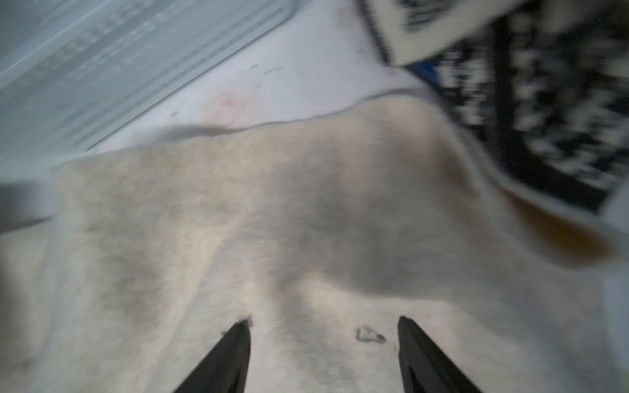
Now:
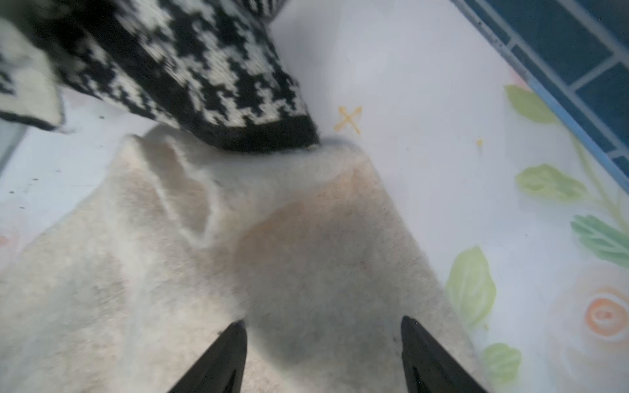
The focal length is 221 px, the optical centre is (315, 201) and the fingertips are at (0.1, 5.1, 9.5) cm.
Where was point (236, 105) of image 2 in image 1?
[589, 160]
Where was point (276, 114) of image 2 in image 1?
[606, 184]
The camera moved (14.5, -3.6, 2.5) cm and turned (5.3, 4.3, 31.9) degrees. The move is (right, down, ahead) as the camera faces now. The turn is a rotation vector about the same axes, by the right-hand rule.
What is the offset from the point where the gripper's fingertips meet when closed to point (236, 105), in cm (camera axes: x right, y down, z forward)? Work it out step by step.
Match in image 1: (589, 160)
Lens distortion: small
Without the rotation = (589, 160) rotated by (-5.3, -4.3, -31.9) degrees = (493, 64)
Disparity in x = 493 - 236 = 257 px
Pixels from centre = 493 - 315 = 178 px
Depth = (focal length * move right - pixels from centre * move ahead) / disparity = (221 * 14.5 - 178 * 2.5) / 257 = (3204.5 - 445) / 257 = 2759.5 / 257 = 10.7 cm
Right of the camera ≈ -3.8 cm
Down from the camera ≈ -4.3 cm
From the fingertips = (right, down, depth) - fingertips = (-3.8, -4.3, 10.7) - (0.1, 5.1, 9.5) = (-3.9, -9.4, 1.2) cm
Between the fingers? no
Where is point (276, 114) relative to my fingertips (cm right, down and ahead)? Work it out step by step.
Match in image 1: (606, 184)
Lens distortion: small
Without the rotation = (606, 184) rotated by (-5.3, -4.3, -31.9) degrees = (517, 74)
Disparity in x = 517 - 276 = 241 px
Pixels from centre = 517 - 315 = 202 px
Depth = (focal length * move right - pixels from centre * move ahead) / disparity = (221 * 14.5 - 202 * 2.5) / 241 = (3204.5 - 505) / 241 = 2699.5 / 241 = 11.2 cm
Right of the camera ≈ -2.0 cm
Down from the camera ≈ -4.1 cm
From the fingertips = (right, down, depth) - fingertips = (-2.0, -4.1, 11.2) - (0.1, 5.1, 9.5) = (-2.1, -9.2, 1.7) cm
Between the fingers? no
